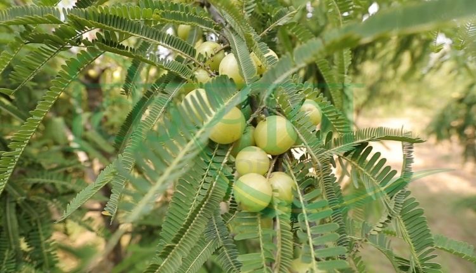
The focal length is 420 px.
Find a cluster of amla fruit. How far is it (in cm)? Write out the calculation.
Pixel: (251, 136)
Opposite edges: (186, 27), (280, 201)
Size in pixels = √((280 − 186)² + (201 − 27)²) = 198 px
Real size ≈ 16.1 cm
Distance = focal length × real size / size in pixels = 420 × 16.1 / 198 = 34.2 cm
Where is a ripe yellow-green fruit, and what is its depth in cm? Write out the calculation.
Pixel: (275, 134)
Opposite edges: (254, 134), (297, 135)
Size in pixels = √((297 − 254)² + (135 − 134)²) = 43 px
Real size ≈ 3.5 cm
Distance = focal length × real size / size in pixels = 420 × 3.5 / 43 = 34.2 cm
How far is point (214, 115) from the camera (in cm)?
31.0
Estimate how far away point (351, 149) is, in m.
0.375
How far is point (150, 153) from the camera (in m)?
0.288
